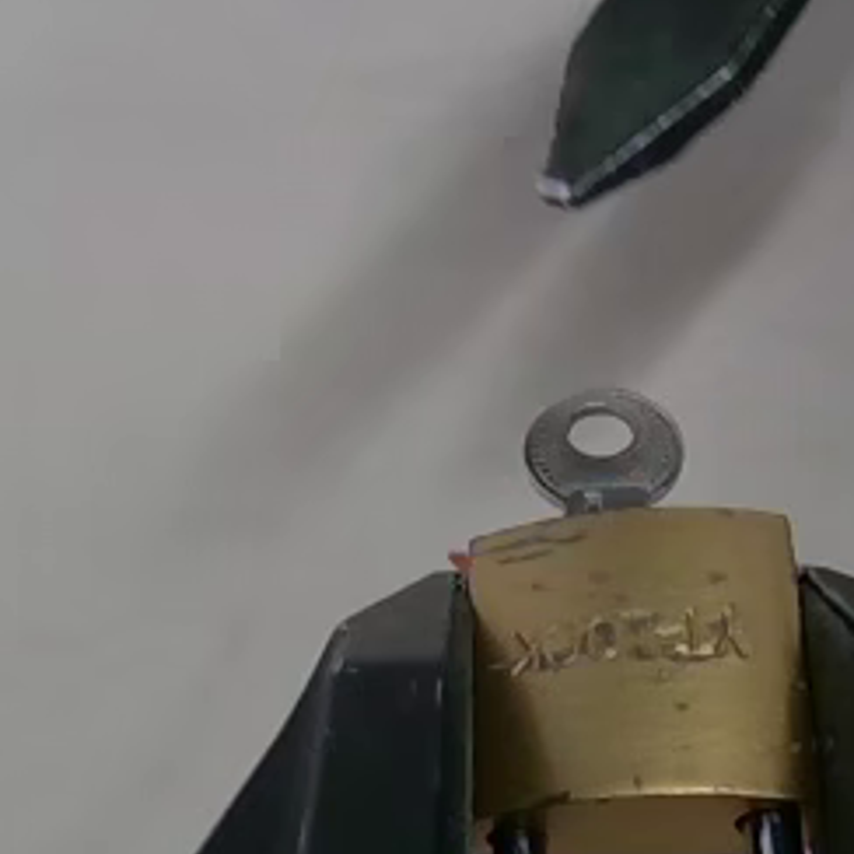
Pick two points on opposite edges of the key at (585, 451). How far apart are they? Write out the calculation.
Real size ~ 1.3 cm
Opposite edges: (526, 458), (680, 441)
Apparent size = sqrt((680 - 526)**2 + (458 - 441)**2) = 155 px
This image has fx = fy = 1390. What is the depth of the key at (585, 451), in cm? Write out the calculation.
Depth = focal length * real size / apparent size = 1390 * 1.3 / 155 = 11.7 cm
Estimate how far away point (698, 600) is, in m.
0.095
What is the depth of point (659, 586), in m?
0.095
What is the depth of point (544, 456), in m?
0.118
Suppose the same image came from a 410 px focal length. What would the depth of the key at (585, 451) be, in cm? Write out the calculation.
Depth = focal length * real size / apparent size = 410 * 1.3 / 155 = 3.4 cm
